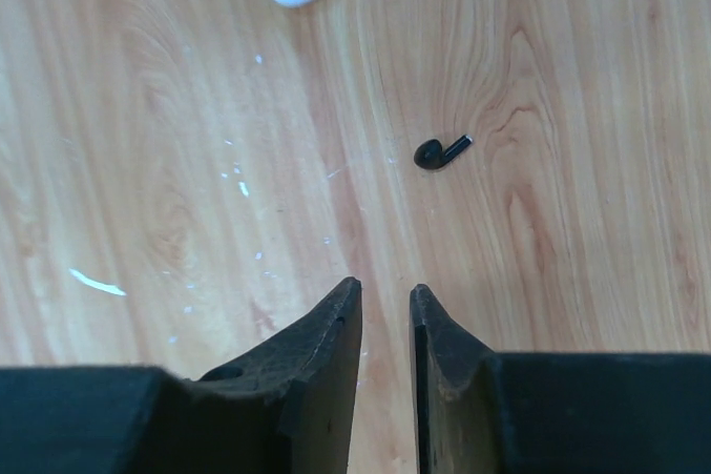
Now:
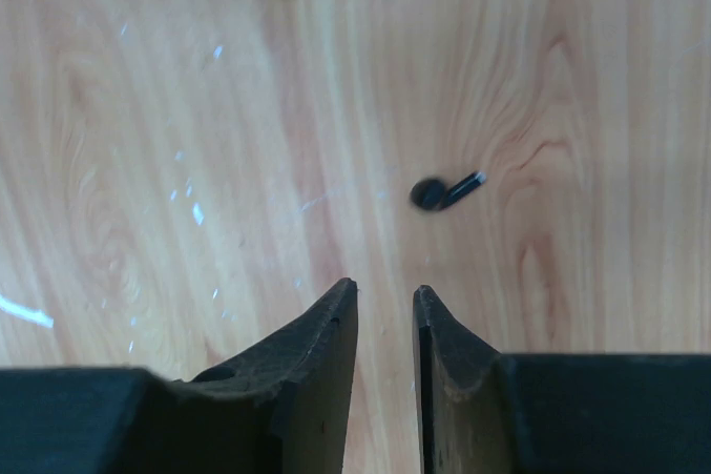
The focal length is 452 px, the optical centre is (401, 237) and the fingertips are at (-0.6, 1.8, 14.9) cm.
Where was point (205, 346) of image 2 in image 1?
[251, 304]
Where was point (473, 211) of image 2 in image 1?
[465, 167]
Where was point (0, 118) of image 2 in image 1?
[89, 124]
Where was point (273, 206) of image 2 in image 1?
[304, 177]
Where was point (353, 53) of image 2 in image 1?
[362, 51]
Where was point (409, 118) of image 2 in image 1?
[409, 96]
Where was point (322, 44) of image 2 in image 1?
[339, 46]
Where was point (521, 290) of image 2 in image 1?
[511, 231]
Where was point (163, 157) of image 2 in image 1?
[216, 144]
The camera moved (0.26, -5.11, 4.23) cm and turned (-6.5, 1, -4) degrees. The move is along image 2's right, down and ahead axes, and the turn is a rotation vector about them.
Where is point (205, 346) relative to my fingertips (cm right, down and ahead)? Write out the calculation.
In image 1: (251, 304)
Lens distortion: small
Without the rotation = (251, 304) rotated by (6.5, -1, 4) degrees = (241, 242)
Shift in y = 242 - 346 = -104 px
Pixels from centre = 242 - 237 = 5 px
Depth = (focal length * move down - pixels from centre * move ahead) / shift = (452 * (-5.11) - 5 * 4.23) / (-104) = (-2309.72 - 21.15) / (-104) = -2330.87 / (-104) = 22.4 cm
Right of the camera = (x - centre x) * depth / focal length = (205 - 401) * 22.4 / 452 = -9.7 cm
Down from the camera = (y - centre y) * depth / focal length = (346 - 237) * 22.4 / 452 = 5.4 cm
Offset = (right, down, depth) - fingertips = (-9.7, 5.4, 22.4) - (-0.6, 1.8, 14.9) = (-9.1, 3.6, 7.5) cm
Between the fingers? no
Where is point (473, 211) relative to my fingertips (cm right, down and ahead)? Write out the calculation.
In image 1: (465, 167)
Lens distortion: small
Without the rotation = (465, 167) rotated by (6.5, -1, 4) degrees = (465, 118)
Shift in y = 118 - 211 = -93 px
Pixels from centre = 118 - 237 = -119 px
Depth = (focal length * move down - pixels from centre * move ahead) / shift = (452 * (-5.11) - (-119) * 4.23) / (-93) = (-2309.72 - (-503.37)) / (-93) = -1806.35 / (-93) = 19.4 cm
Right of the camera = (x - centre x) * depth / focal length = (473 - 401) * 19.4 / 452 = 3.1 cm
Down from the camera = (y - centre y) * depth / focal length = (211 - 237) * 19.4 / 452 = -1.1 cm
Offset = (right, down, depth) - fingertips = (3.1, -1.1, 19.4) - (-0.6, 1.8, 14.9) = (3.7, -2.9, 4.5) cm
Between the fingers? no
